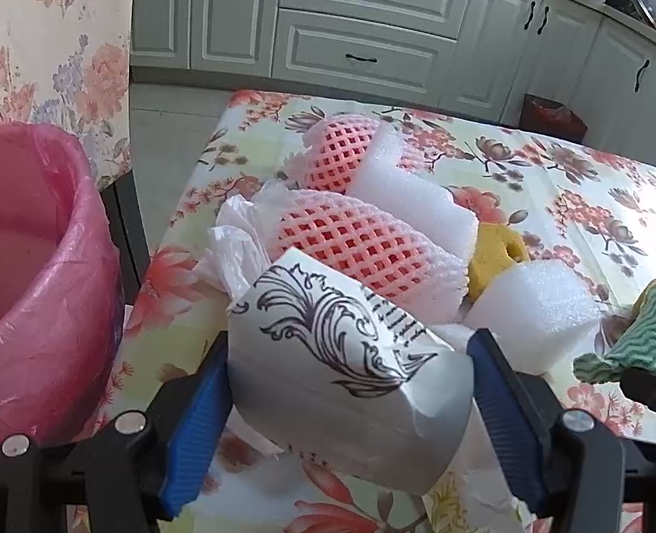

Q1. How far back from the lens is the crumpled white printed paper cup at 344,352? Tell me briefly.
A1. Maybe 100 millimeters.

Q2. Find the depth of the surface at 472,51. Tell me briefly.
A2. About 1496 millimeters.

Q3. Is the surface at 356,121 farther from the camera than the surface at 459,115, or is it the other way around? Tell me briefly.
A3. The surface at 459,115 is deeper.

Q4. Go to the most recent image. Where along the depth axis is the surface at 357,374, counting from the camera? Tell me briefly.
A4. Approximately 99 millimeters.

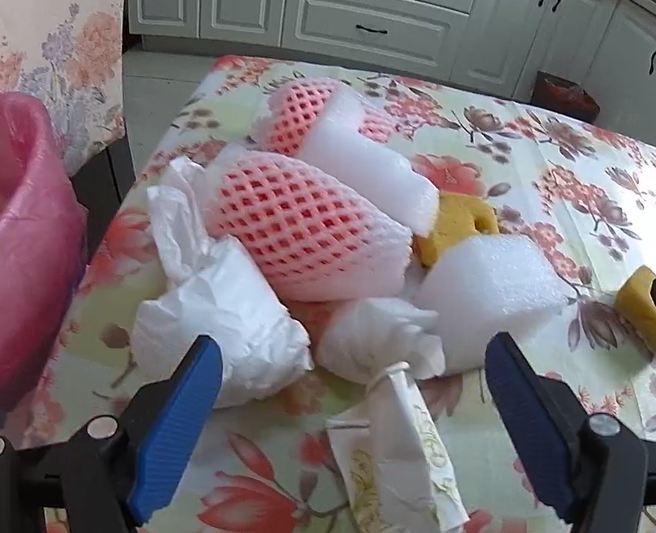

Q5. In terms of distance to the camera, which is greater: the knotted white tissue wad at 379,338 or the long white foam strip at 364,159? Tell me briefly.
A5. The long white foam strip is further away.

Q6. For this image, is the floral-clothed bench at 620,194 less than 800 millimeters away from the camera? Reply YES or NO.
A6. YES

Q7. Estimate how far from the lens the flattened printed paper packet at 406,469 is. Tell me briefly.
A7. Maybe 158 millimeters.

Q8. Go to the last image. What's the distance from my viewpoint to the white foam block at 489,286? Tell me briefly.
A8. Close to 197 millimeters.

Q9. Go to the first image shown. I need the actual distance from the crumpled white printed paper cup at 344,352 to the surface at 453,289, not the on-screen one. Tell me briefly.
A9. Straight line: 140 millimeters.

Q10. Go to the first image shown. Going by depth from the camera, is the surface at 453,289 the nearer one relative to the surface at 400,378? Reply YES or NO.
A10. NO

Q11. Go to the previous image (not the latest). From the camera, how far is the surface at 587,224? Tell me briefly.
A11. That's 389 millimeters.

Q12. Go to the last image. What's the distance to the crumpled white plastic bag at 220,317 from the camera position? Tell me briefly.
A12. Depth: 180 millimeters.

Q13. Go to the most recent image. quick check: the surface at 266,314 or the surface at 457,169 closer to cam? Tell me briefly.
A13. The surface at 266,314 is nearer.

